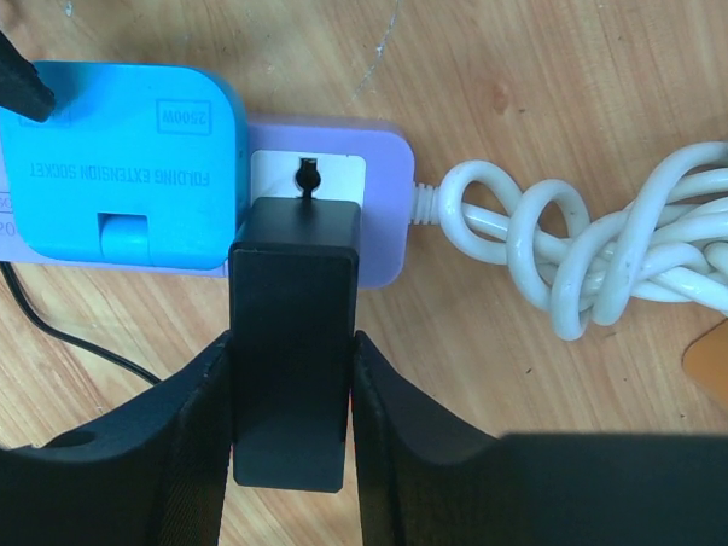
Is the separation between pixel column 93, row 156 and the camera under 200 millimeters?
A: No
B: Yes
B: Yes

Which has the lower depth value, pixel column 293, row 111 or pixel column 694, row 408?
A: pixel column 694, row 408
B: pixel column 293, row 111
B: pixel column 293, row 111

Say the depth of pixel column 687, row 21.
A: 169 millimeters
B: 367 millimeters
A: 169 millimeters

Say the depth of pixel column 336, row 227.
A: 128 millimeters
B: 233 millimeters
A: 128 millimeters

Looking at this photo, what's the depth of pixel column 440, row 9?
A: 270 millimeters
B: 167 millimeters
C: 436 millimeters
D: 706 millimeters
B: 167 millimeters

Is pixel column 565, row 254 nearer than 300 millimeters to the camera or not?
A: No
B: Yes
B: Yes

